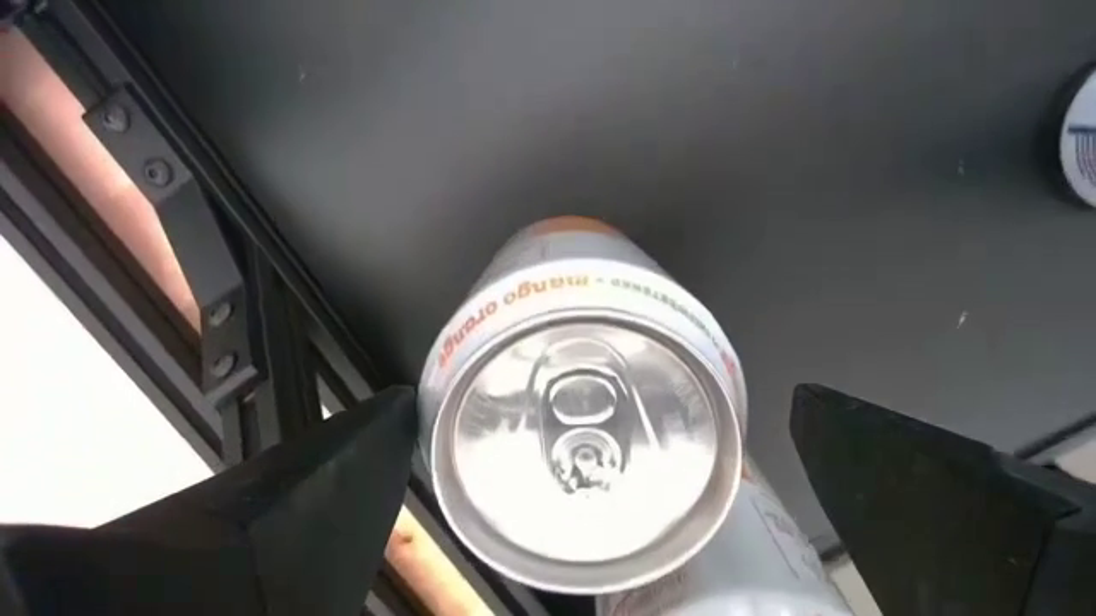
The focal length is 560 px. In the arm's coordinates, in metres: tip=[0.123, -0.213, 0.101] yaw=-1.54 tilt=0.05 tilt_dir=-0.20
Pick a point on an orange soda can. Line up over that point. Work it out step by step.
Orange soda can: at (583, 449)
Spot straight below the gripper: (603, 410)
Error right in the picture ~ -0.005 m
Error up in the picture ~ -0.001 m
Picture right, in the arm's axes = (cos(yaw), sin(yaw)) = (cos(-1.54), sin(-1.54)) = (0.031, -1.000)
Picture up, in the arm's axes = (-sin(yaw), cos(yaw)) = (1.000, 0.031)
Move = error right * picture right + error up * picture up = -0.005 * (0.031, -1.000) + (-0.001) * (1.000, 0.031) = (-0.001, 0.005) m
Target = tip + move = (0.123, -0.213) + (-0.001, 0.005) = (0.122, -0.208) m
Length of the move = sqrt((-0.001)**2 + 0.005**2) = 0.005 m
Lined up before moving (within 0.02 m)? 0.005 < 0.02, so yes
